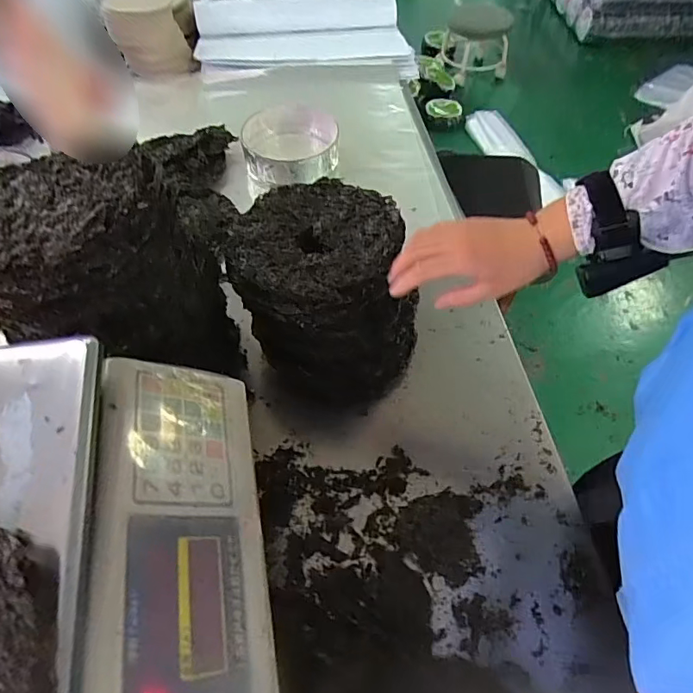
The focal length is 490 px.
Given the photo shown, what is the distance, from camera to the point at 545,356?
1616 mm

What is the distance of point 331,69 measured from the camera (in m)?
1.206

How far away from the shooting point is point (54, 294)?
1.378 feet

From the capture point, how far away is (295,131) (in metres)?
1.013

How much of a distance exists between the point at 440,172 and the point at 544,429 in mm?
562

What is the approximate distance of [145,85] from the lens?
1.067 meters

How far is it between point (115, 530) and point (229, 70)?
1.191 metres

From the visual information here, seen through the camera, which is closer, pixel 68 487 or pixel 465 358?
pixel 68 487

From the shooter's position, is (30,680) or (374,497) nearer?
(30,680)

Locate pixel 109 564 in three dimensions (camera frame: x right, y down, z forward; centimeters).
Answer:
(-14.5, 13.3, 30.1)

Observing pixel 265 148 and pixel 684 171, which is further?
pixel 265 148

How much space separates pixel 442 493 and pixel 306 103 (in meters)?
1.010

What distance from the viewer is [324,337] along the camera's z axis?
56.7 centimetres

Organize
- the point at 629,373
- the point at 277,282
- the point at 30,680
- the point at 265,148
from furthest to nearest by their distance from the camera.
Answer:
the point at 629,373 > the point at 265,148 > the point at 277,282 > the point at 30,680

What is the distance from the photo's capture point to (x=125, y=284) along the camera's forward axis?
17.67 inches

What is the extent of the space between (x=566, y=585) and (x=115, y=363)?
0.516 meters

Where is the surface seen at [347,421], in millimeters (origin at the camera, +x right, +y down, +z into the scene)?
(2, 103, 680)

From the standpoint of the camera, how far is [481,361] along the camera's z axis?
0.713 m

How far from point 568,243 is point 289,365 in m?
0.344

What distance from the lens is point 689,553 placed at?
0.224 metres

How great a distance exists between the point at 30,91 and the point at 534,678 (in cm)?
121.2

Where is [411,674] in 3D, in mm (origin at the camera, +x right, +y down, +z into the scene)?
(64, 324, 486)

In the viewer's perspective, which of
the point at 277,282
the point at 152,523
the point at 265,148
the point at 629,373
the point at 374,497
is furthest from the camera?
the point at 629,373
